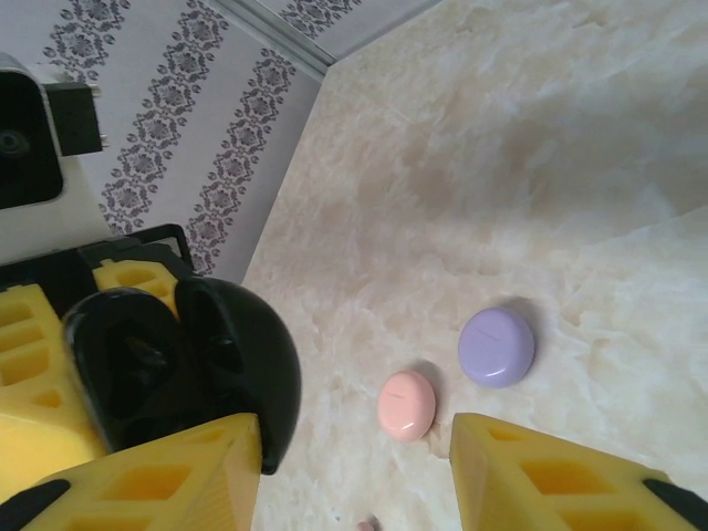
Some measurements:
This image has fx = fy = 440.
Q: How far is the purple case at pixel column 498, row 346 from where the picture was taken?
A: ~254 millimetres
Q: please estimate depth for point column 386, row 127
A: ~503 millimetres
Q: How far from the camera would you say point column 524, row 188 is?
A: ~305 millimetres
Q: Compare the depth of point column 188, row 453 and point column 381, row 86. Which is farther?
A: point column 381, row 86
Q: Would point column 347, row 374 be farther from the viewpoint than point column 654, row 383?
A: yes
